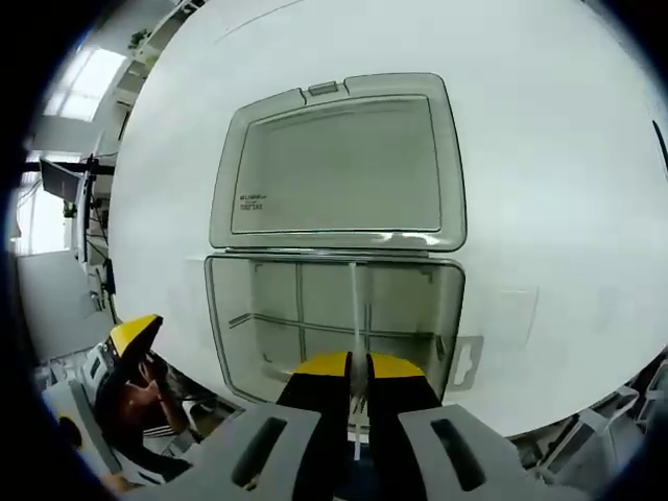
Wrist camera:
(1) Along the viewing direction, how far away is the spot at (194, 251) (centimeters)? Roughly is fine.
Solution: 20 centimeters
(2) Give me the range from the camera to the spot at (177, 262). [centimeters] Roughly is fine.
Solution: 21 centimeters
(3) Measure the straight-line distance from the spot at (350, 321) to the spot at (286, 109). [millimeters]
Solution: 171 millimeters
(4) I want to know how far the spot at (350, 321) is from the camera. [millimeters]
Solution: 157 millimeters
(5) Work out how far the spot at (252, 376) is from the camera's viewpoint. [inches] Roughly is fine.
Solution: 6 inches
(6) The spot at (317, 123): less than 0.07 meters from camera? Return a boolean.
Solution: false
